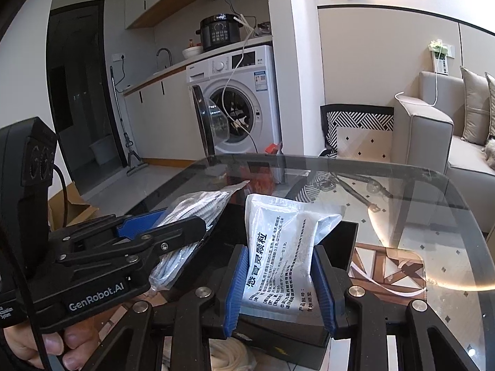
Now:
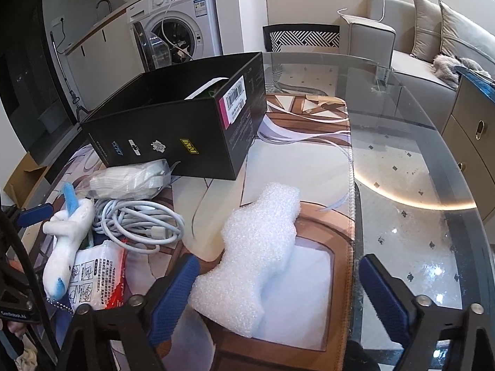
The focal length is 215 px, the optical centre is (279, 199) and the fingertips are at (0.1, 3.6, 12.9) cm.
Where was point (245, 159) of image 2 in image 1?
[328, 346]
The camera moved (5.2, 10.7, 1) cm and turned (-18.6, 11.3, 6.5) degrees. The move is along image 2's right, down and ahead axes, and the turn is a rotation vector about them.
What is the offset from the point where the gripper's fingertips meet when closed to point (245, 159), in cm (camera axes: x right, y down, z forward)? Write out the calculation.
In image 1: (328, 346)
Lens distortion: too large to triangulate
Depth ≈ 18.8 cm
Right of the camera = (x - centre x) · depth / focal length = (245 - 279) · 18.8 / 215 = -3.0 cm
Down from the camera = (y - centre y) · depth / focal length = (159 - 199) · 18.8 / 215 = -3.5 cm
From the fingertips = (right, down, depth) - fingertips = (-3.0, -3.5, 18.8) - (0.1, 3.6, 12.9) = (-3.1, -7.1, 5.9) cm
Between the fingers? no
